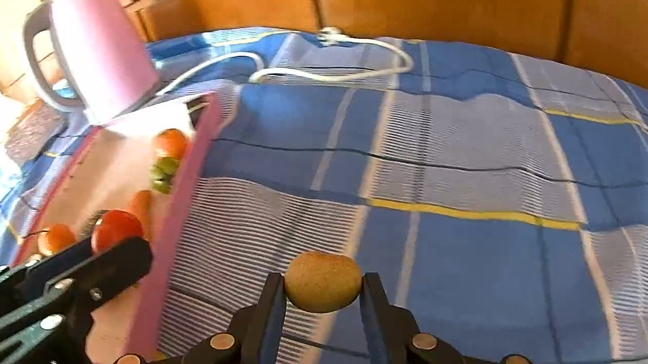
Imagine someone sliding the blue plaid cloth near (552,212) over to the yellow fruit near (321,282). Right or left, in the image? Format: JSON Answer: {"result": "left"}
The blue plaid cloth near (552,212) doesn't move. Which direction in the frame, up or down, does the yellow fruit near (321,282) have to travel to reach it? Format: JSON Answer: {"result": "up"}
Is the measured width of the yellow fruit near (321,282) above 0.06 metres? Format: JSON Answer: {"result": false}
Which way, closer to the camera or farther from it, must the yellow fruit near (321,282) be carried to arrive at the blue plaid cloth near (552,212)? Format: JSON Answer: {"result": "farther"}
